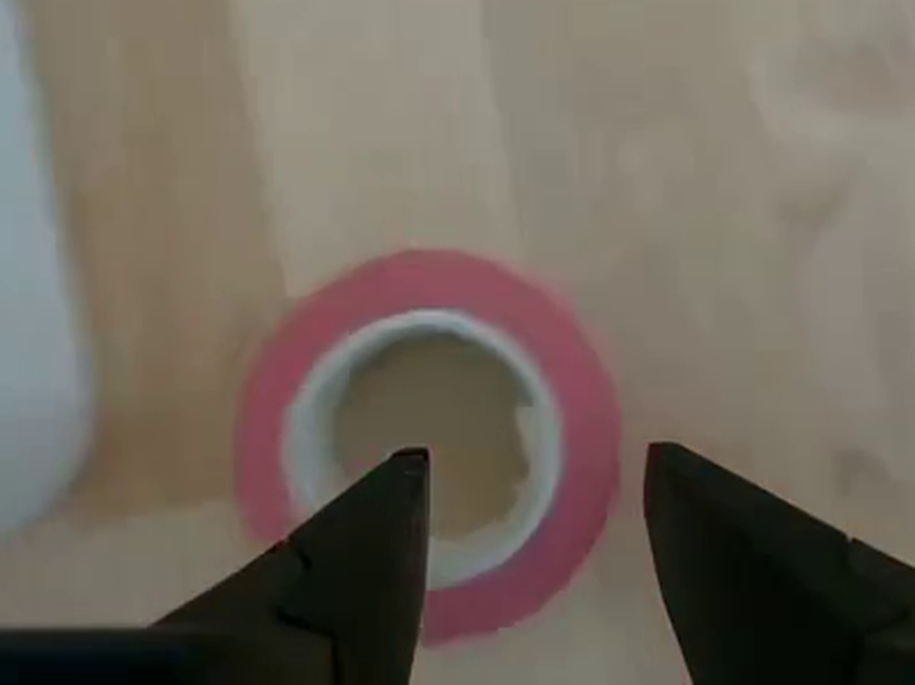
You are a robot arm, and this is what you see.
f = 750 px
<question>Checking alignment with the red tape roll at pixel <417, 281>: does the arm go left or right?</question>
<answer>Should be left.</answer>
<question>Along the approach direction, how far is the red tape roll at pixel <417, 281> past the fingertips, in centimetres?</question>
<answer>I'd say 1.9 cm.</answer>
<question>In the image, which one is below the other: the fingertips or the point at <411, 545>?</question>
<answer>In the image, the point at <411, 545> is below the fingertips.</answer>
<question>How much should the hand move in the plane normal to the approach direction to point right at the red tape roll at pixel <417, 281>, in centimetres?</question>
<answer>The gripper should go 1.8 cm left and 2.4 cm up.</answer>
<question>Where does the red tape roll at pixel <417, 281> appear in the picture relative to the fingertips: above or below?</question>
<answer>In the picture, the red tape roll at pixel <417, 281> is above the fingertips.</answer>
